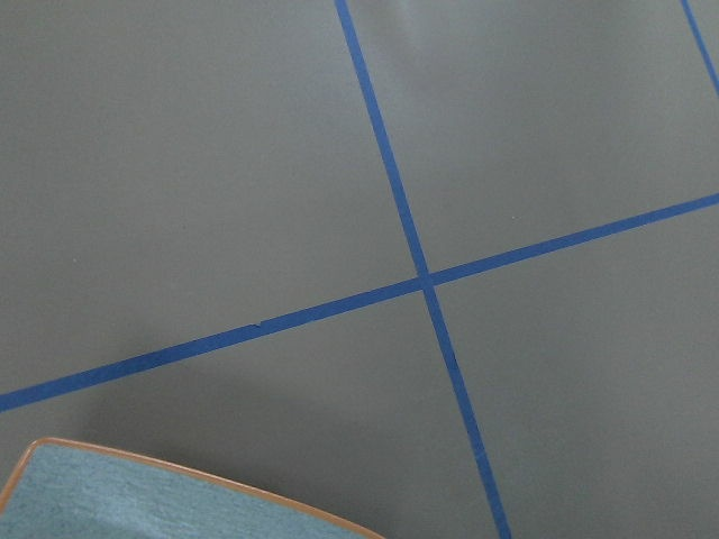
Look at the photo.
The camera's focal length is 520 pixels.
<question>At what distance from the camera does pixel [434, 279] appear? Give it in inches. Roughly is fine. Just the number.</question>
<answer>16</answer>
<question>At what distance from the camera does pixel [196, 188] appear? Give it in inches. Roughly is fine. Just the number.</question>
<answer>15</answer>
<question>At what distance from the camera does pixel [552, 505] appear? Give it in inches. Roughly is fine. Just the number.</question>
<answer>16</answer>
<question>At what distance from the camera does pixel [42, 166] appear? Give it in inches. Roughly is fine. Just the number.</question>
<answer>14</answer>
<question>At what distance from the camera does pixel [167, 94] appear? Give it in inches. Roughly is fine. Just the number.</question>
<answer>15</answer>
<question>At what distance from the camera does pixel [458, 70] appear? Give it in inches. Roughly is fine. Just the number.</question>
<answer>18</answer>
